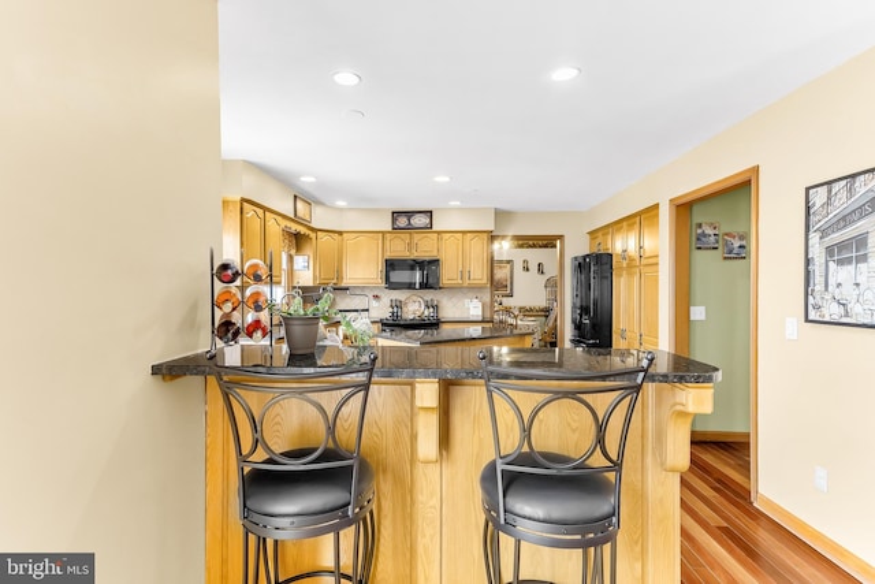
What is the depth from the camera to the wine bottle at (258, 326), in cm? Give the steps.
Opposite edges: (255, 311), (255, 341)
Physical size across the line of sight ≈ 12.0 cm
Size in the image = 341 − 311 = 30 px
Focal length ≈ 430 px
Depth = focal length × physical size / size in the image = 430 × 12.0 / 30 = 172.0 cm
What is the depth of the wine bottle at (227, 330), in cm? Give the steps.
Opposite edges: (228, 312), (228, 343)
Physical size across the line of sight ≈ 11.8 cm
Size in the image = 343 − 312 = 31 px
Depth = focal length × physical size / size in the image = 430 × 11.8 / 31 = 163.7 cm
